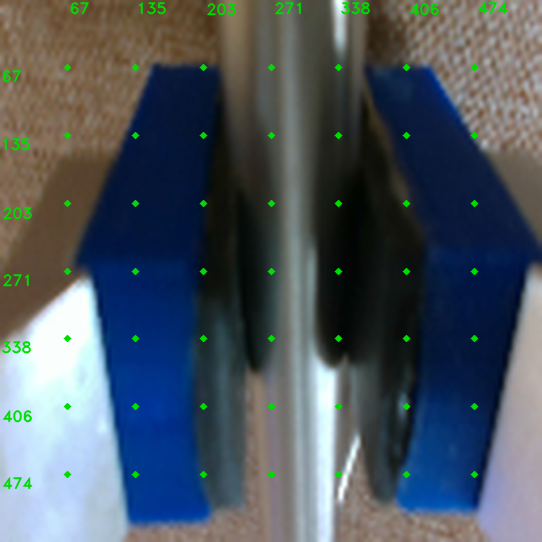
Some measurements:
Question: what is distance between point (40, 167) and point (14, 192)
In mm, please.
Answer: My estimate is 8 mm.

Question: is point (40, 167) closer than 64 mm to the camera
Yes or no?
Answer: No

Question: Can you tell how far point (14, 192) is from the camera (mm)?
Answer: Point (14, 192) sits about 119 mm away.

